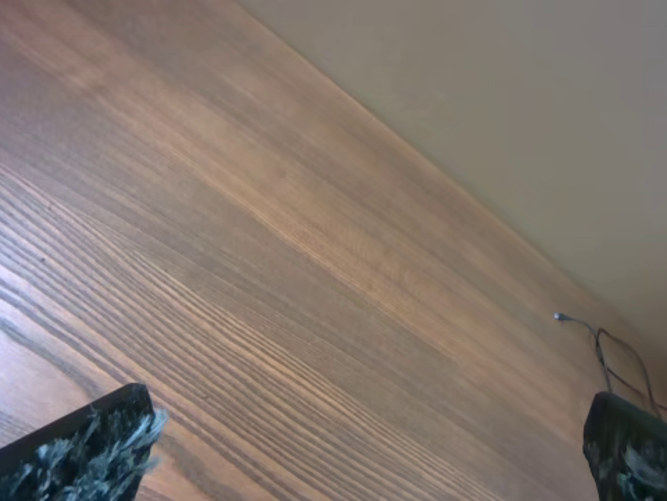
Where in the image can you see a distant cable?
(613, 354)

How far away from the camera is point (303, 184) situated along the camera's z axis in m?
0.588

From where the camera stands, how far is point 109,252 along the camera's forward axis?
404mm

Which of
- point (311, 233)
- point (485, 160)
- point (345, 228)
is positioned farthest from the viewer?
point (485, 160)

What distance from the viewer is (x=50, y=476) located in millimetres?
70

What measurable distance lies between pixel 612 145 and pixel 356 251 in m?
0.480

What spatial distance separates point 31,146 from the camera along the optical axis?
42.3 cm

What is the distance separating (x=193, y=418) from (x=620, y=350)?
2.593ft

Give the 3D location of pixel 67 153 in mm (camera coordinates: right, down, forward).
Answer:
(-244, -89, 438)

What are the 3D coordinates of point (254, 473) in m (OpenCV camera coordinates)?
(-0.061, 0.177, 0.362)

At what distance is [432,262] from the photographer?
2.113ft

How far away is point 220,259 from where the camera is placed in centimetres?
45.8

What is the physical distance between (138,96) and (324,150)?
0.802ft

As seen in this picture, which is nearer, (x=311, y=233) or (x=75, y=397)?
(x=75, y=397)

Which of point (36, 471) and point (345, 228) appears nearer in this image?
point (36, 471)

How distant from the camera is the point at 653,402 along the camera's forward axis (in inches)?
30.10

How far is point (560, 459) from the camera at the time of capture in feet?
1.807

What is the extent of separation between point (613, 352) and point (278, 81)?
0.752 meters
